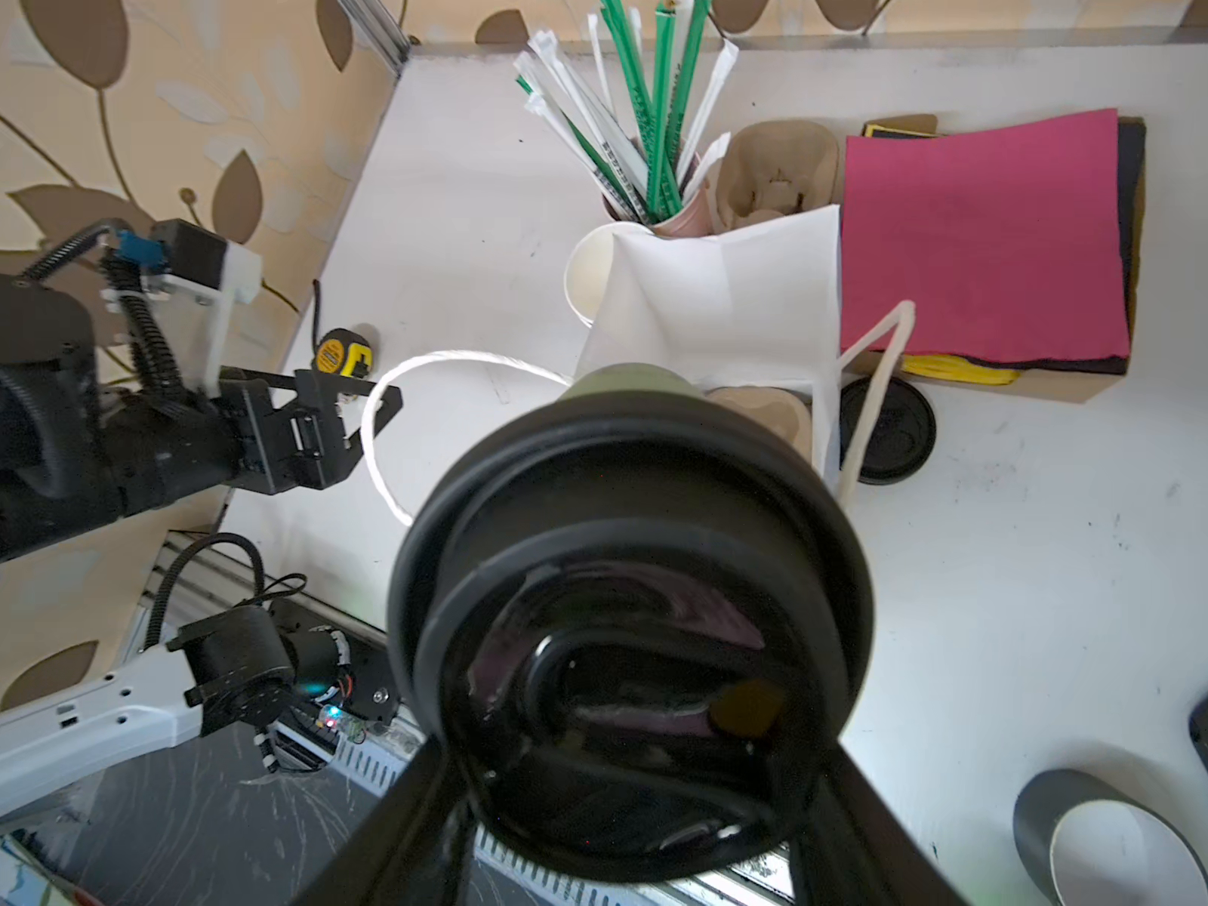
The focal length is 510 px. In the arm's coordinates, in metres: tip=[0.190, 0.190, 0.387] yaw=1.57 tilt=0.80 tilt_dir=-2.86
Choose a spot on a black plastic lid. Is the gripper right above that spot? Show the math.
Black plastic lid: at (904, 439)
Spot straight below the gripper: (750, 630)
Error right in the picture ≈ 0.136 m
Error up in the picture ≈ 0.143 m
Picture right, in the arm's axes = (cos(yaw), sin(yaw)) = (cos(1.57), sin(1.57)) = (0.001, 1.000)
Picture up, in the arm's axes = (-sin(yaw), cos(yaw)) = (-1.000, 0.001)
Move = error right × picture right + error up × picture up = 0.136 × (0.001, 1.000) + 0.143 × (-1.000, 0.001) = (-0.143, 0.136) m
Goal = tip + move = (0.190, 0.190) + (-0.143, 0.136) = (0.047, 0.326) m
Length of the move = √((-0.143)² + 0.136²) = 0.197 m
Lined up (within 0.02 m)? 0.197 ≥ 0.02, so no
